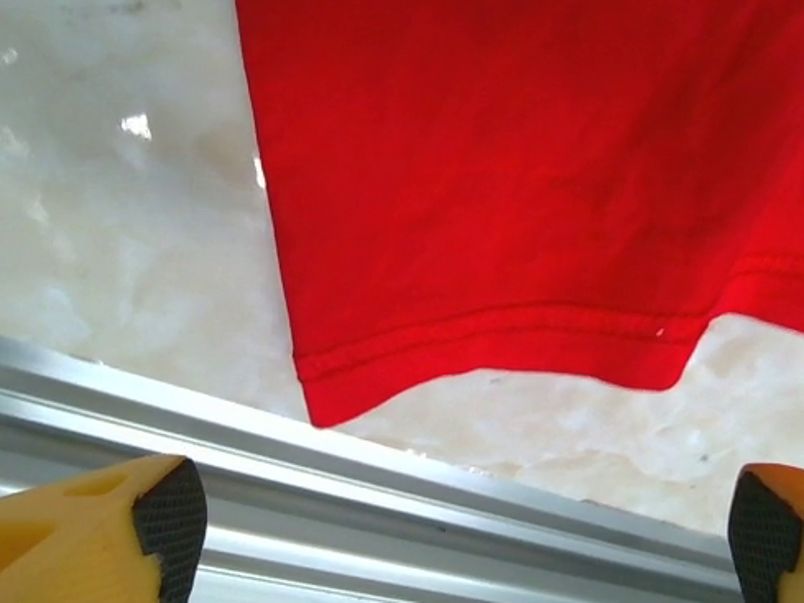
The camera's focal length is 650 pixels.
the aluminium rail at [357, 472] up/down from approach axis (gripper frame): 5.6 centimeters down
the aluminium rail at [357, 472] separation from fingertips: 8.7 centimeters
